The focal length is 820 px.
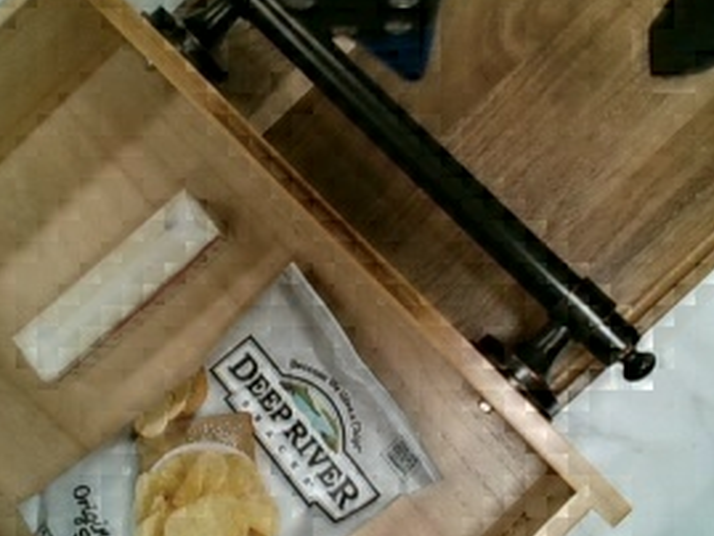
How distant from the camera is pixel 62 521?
16.16 inches

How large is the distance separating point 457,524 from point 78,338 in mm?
215

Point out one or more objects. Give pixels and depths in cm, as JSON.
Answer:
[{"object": "chip bag", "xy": [242, 484], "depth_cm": 38.6}, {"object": "drawer", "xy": [136, 271], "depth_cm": 41.5}]

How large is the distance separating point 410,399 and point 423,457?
3.7 cm

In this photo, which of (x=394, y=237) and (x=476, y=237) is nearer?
(x=476, y=237)

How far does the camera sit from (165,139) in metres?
0.454

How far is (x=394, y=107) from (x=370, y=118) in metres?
0.012

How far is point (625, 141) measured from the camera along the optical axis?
1.434 ft

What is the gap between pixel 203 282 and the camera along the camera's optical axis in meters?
0.443

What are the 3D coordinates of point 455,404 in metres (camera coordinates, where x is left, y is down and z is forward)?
(-0.051, 0.072, 0.427)

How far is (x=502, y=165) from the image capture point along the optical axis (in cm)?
44.4

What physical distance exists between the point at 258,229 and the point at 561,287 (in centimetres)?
16.7

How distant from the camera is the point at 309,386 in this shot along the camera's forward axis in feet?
1.318

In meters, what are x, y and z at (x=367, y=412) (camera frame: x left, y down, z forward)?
(-0.005, 0.071, 0.402)

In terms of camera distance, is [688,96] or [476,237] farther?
[688,96]

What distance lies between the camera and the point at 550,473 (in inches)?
15.83

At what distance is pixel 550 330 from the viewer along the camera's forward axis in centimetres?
36.3
